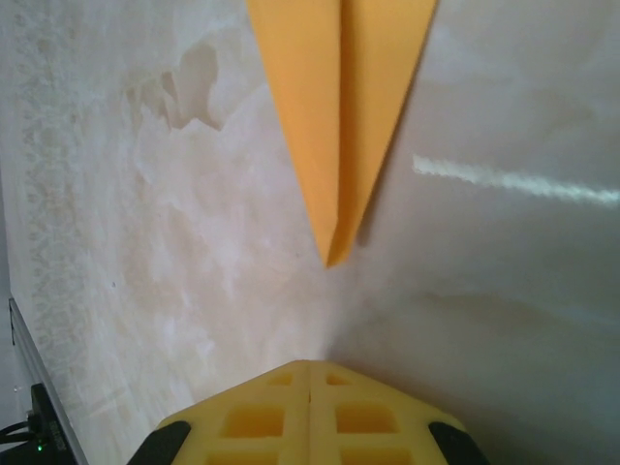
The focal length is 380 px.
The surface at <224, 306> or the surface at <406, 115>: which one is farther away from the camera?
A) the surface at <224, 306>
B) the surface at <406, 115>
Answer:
A) the surface at <224, 306>
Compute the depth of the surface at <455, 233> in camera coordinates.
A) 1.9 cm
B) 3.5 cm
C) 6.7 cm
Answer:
C) 6.7 cm
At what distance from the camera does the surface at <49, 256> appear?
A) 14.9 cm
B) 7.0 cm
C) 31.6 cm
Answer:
C) 31.6 cm
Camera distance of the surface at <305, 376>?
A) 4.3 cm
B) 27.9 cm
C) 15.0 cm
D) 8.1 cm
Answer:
D) 8.1 cm
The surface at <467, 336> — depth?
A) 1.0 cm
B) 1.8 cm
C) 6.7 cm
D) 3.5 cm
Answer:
C) 6.7 cm
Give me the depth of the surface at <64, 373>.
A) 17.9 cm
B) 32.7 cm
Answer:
B) 32.7 cm
